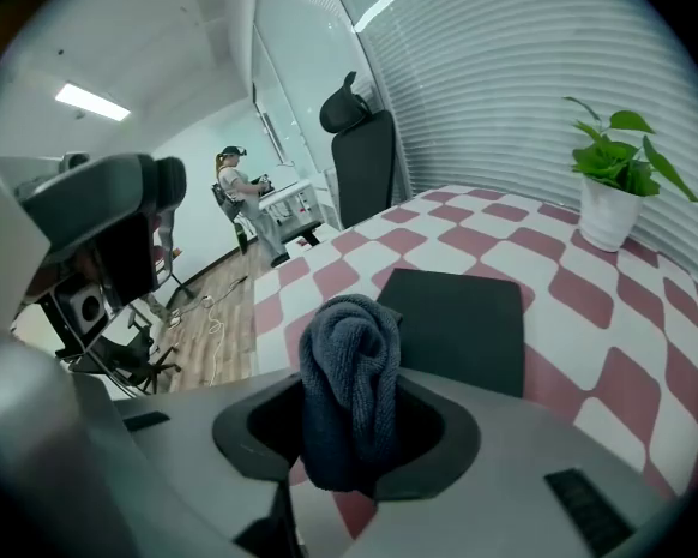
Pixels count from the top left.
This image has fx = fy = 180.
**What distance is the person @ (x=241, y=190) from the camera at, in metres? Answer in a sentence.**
The person @ (x=241, y=190) is at a depth of 1.578 m.

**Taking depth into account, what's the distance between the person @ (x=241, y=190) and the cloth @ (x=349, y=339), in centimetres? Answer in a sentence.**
From the person @ (x=241, y=190) to the cloth @ (x=349, y=339) it is 208.4 cm.

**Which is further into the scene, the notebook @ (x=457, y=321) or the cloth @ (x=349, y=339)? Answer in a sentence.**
Out of the notebook @ (x=457, y=321) and the cloth @ (x=349, y=339), the one further from the camera is the notebook.

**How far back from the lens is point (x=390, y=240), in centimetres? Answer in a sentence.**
Along the camera's viewing axis, point (x=390, y=240) is 32.4 cm out.

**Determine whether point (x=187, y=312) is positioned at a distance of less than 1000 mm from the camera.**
No

